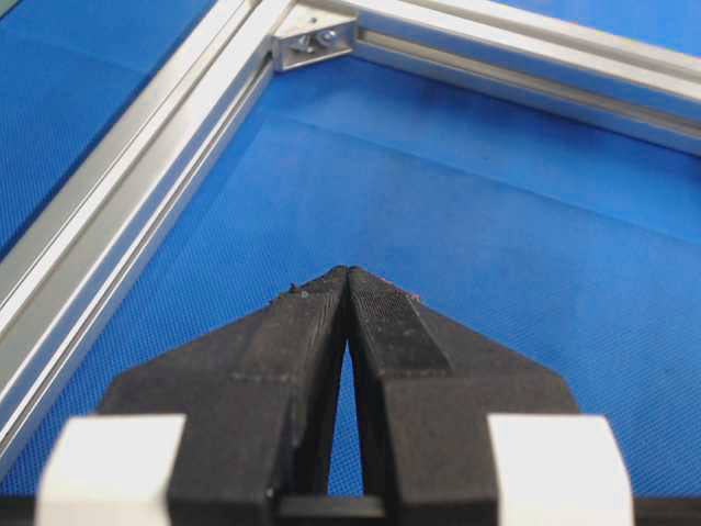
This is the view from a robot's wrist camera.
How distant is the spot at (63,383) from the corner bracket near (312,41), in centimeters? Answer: 18.1 cm
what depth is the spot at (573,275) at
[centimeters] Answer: 26.4 cm
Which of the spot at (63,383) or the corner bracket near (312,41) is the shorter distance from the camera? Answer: the spot at (63,383)
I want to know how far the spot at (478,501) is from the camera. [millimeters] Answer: 62 mm
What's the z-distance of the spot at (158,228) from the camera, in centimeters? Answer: 25.3 cm
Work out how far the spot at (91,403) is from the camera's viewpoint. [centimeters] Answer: 22.2 cm
